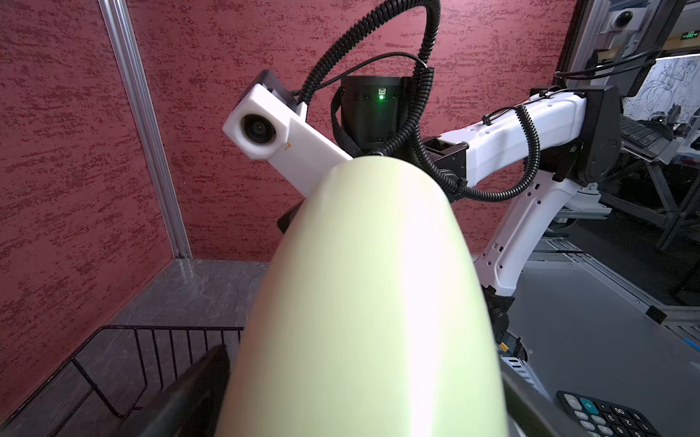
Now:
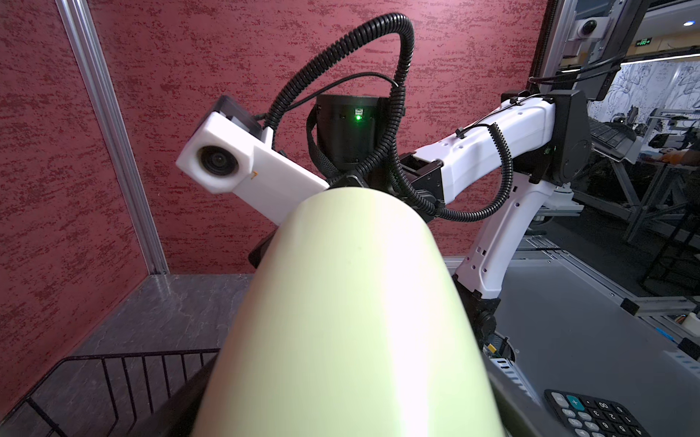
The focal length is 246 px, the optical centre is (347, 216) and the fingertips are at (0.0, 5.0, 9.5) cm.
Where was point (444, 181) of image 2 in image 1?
[468, 163]
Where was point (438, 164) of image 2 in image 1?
[463, 146]
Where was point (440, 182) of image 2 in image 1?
[464, 164]
